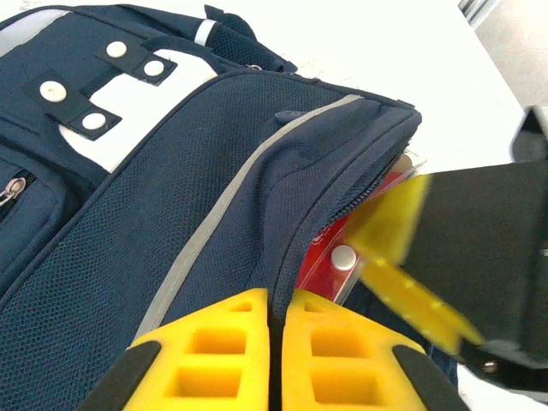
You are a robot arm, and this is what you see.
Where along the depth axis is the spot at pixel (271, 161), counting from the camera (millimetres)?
Roughly 140 millimetres
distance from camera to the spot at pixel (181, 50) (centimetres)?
Roughly 24.4 centimetres
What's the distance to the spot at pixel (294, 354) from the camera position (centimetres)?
Roughly 6.1 centimetres
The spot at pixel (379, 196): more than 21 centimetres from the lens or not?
No
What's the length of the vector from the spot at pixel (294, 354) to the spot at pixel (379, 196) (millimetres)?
Roughly 90 millimetres
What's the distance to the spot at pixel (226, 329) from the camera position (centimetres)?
Roughly 7.1 centimetres
